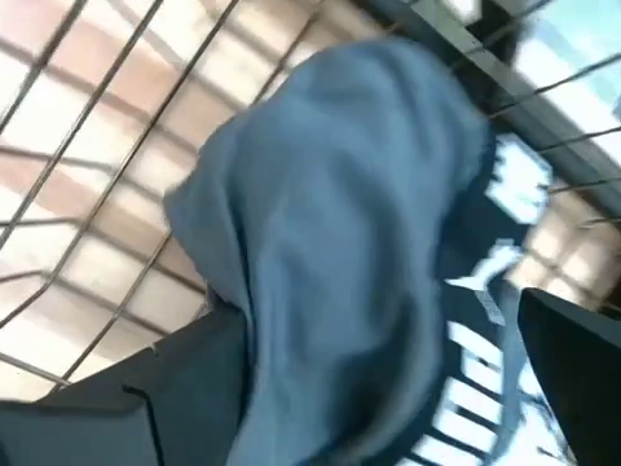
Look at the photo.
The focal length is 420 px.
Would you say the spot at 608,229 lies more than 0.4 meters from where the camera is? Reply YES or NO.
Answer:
NO.
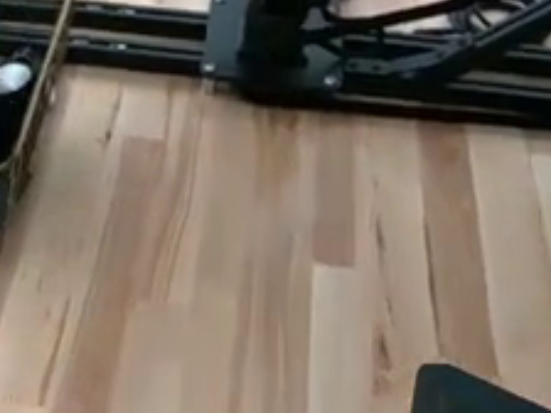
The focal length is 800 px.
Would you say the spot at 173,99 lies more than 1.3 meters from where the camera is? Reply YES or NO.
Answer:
NO.
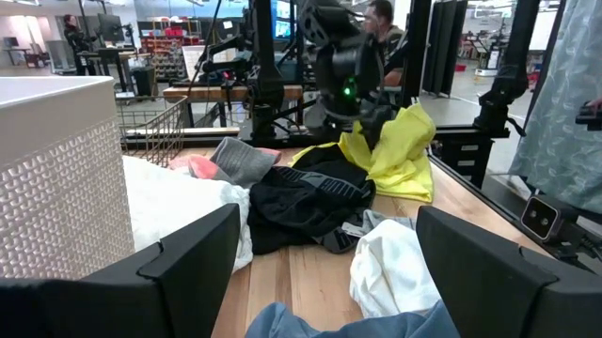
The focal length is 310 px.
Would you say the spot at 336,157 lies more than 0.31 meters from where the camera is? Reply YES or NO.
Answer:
YES.
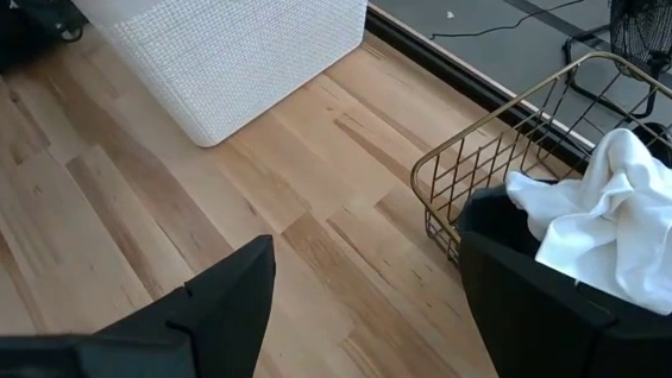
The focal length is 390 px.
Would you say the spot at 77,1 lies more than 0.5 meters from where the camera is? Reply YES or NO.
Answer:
NO.
